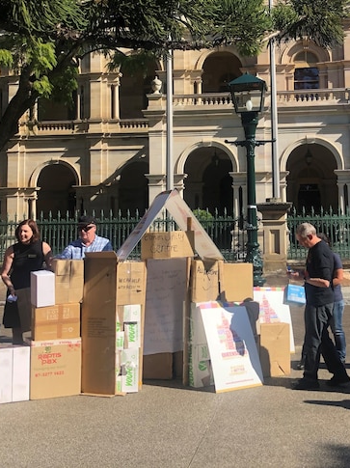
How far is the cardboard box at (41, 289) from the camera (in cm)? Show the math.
Endpoints: (43, 270), (43, 307)
Real size ≈ 37.8 cm
Apparent size = 307 − 270 = 37 px
Focal length ≈ 480 px
Depth = focal length × real size ÷ apparent size = 480 × 37.8 ÷ 37 = 490.4 cm
